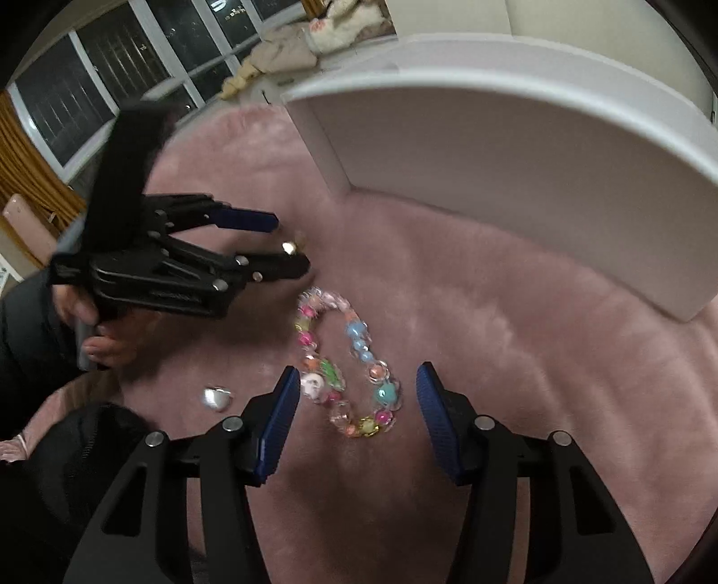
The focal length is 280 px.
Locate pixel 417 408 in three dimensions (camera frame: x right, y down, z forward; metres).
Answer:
(0.027, 0.051, 0.119)

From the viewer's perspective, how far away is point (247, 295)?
0.200m

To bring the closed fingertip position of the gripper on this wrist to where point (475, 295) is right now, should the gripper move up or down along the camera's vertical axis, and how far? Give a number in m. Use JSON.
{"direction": "up", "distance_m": 0.038}

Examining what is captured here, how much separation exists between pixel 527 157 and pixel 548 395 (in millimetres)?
107

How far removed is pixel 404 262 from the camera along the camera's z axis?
16.1 cm

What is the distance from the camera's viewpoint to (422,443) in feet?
0.360

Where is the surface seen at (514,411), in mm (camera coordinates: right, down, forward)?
(68, 50, 100)

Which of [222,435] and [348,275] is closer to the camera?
[222,435]

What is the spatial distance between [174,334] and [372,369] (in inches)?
7.17

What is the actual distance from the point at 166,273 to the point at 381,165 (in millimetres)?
145

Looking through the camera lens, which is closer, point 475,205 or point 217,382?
point 475,205

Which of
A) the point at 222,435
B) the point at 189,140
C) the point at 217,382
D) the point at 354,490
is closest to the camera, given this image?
the point at 222,435

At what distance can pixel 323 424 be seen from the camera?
0.131 meters

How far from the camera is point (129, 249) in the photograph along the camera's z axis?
0.105 meters

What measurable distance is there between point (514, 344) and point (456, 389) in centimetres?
3.6

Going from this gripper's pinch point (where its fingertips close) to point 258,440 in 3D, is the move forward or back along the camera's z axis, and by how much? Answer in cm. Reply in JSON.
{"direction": "back", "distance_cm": 6.1}

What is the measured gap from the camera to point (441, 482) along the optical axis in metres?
0.096

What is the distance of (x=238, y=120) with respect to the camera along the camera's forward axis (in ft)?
1.661

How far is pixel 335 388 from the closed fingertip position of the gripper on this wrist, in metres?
0.020

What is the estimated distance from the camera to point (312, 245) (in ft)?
0.661

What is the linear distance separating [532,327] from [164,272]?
183mm

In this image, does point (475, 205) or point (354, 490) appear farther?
point (475, 205)

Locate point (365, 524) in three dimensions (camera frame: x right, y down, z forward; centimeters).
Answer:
(0.3, 10.4, 9.5)

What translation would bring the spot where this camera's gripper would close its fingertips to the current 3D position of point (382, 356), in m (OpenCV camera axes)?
(0.011, -0.006, 0.011)

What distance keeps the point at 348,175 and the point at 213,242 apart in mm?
159

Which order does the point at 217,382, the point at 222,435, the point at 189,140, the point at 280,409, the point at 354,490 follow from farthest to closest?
the point at 189,140, the point at 217,382, the point at 354,490, the point at 280,409, the point at 222,435

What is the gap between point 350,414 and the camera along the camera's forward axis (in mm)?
130
